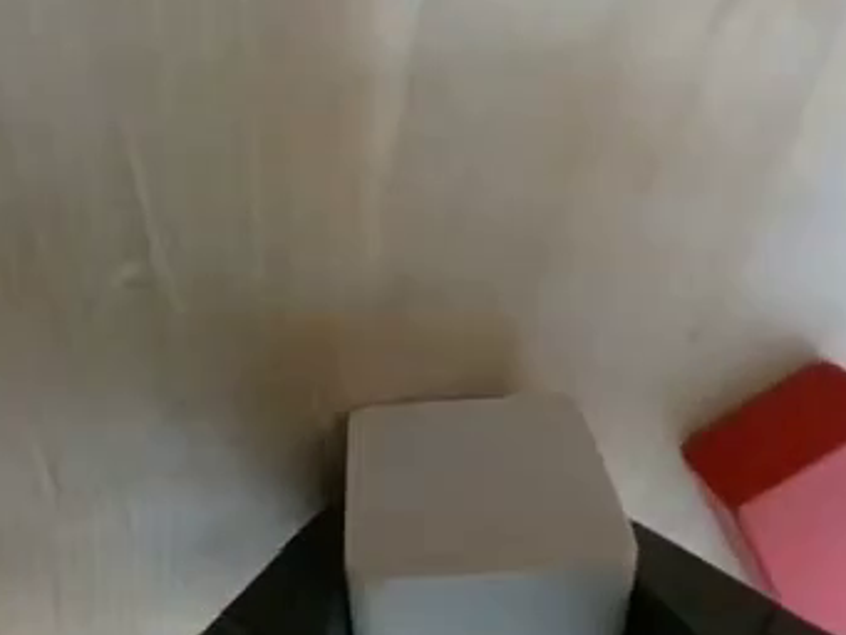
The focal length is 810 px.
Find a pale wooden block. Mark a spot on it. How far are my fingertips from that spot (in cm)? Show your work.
Where the fingertips would meet: pixel (466, 545), depth ≈ 10.9 cm
Pale wooden block: pixel (492, 554), depth ≈ 7.9 cm
Ahead = object depth - fingertip depth = 7.9 - 10.9 = -3.0 cm
Right of the fingertips ≈ 0.0 cm
Down from the fingertips ≈ -0.4 cm
Distance = sqrt(ahead^2 + right^2 + down^2) = sqrt((-3.0)^2 + 0.0^2 + (-0.4)^2) = 3.0 cm
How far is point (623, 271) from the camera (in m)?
0.10
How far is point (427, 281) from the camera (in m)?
0.10
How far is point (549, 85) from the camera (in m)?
0.09
